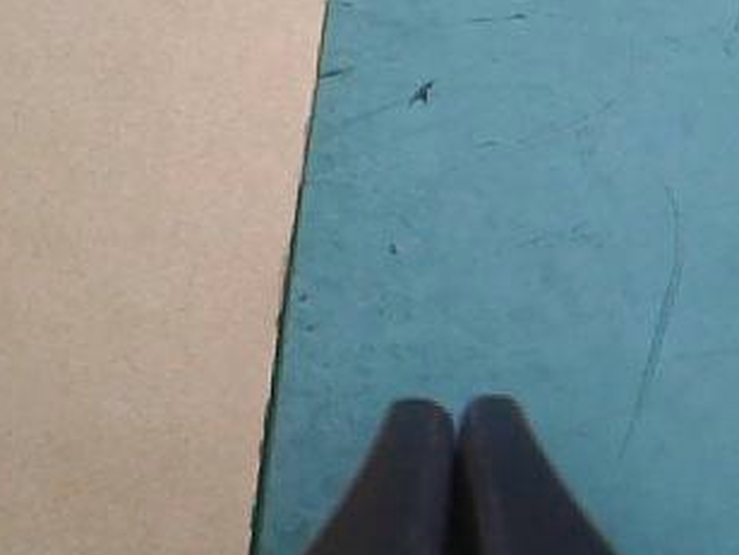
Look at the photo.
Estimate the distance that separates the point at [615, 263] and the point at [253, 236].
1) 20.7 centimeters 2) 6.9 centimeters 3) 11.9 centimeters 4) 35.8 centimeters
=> 2
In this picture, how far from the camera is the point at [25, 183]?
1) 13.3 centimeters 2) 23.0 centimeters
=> 2
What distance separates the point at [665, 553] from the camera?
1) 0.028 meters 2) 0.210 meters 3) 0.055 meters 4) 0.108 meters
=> 2
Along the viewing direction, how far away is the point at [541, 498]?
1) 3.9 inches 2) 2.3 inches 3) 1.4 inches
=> 1
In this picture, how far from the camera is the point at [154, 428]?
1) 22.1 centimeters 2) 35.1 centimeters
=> 1
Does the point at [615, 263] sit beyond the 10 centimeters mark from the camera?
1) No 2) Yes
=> 2
